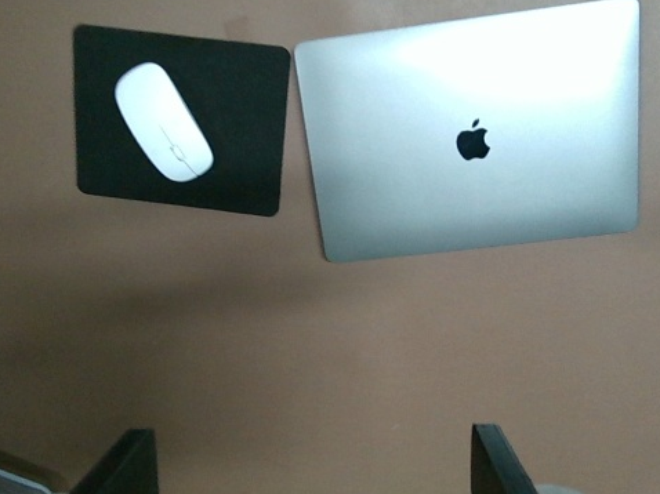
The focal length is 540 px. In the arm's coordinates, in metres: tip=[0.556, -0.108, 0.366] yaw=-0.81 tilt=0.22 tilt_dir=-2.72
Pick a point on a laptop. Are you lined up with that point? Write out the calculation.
Laptop: at (479, 133)
Where the gripper would land: (367, 191)
Offset right in the image ≈ 0.105 m
Offset up in the image ≈ 0.055 m
Image right, in the arm's axes = (cos(yaw), sin(yaw)) = (cos(-0.81), sin(-0.81)) = (0.689, -0.724)
Image up, in the arm's axes = (-sin(yaw), cos(yaw)) = (0.724, 0.689)
Move = offset right · image right + offset up · image up = 0.105 · (0.689, -0.724) + 0.055 · (0.724, 0.689) = (0.112, -0.038) m
New position = tip + move = (0.556, -0.108) + (0.112, -0.038) = (0.668, -0.146) m
Distance to move = √(0.112² + (-0.038)²) = 0.118 m
Lined up (within 0.02 m)? 0.118 ≥ 0.02, so no
